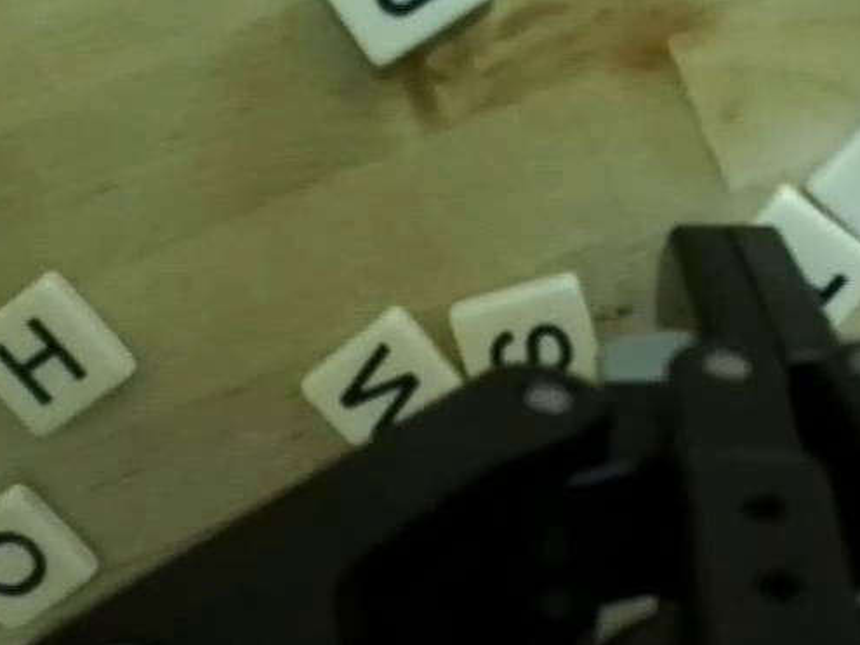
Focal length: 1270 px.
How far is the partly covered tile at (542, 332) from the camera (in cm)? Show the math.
Real size ≈ 1.9 cm
Opposite edges: (458, 354), (593, 320)
Size in pixels = √((593 − 458)² + (354 − 320)²) = 139 px
Distance from the camera = focal length × real size / size in pixels = 1270 × 1.9 / 139 = 17.4 cm
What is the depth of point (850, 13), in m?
0.16
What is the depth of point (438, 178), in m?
0.17
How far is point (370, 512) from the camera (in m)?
0.10
